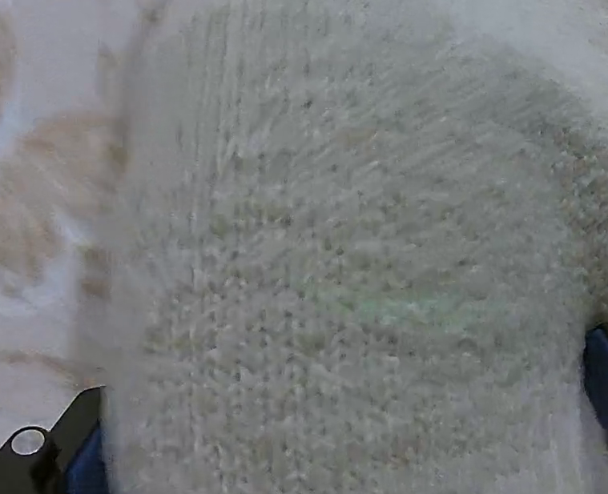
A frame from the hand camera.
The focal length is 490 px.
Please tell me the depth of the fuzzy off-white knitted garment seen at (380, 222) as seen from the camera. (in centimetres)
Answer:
7.9 cm
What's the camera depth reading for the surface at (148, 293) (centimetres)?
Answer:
7.9 cm
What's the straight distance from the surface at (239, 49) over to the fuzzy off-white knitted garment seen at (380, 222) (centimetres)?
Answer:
4.2 cm
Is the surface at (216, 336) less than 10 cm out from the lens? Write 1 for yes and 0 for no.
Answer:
1
